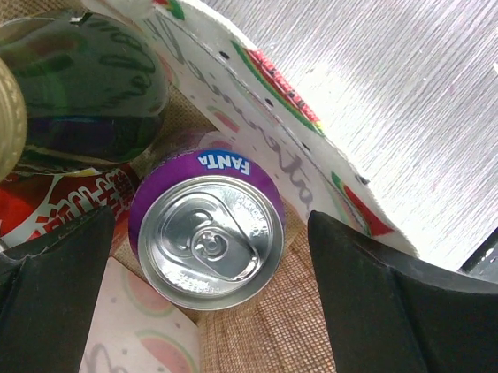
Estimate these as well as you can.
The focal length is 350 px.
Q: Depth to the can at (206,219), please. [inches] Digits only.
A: 4.9
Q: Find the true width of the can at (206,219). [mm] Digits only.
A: 59
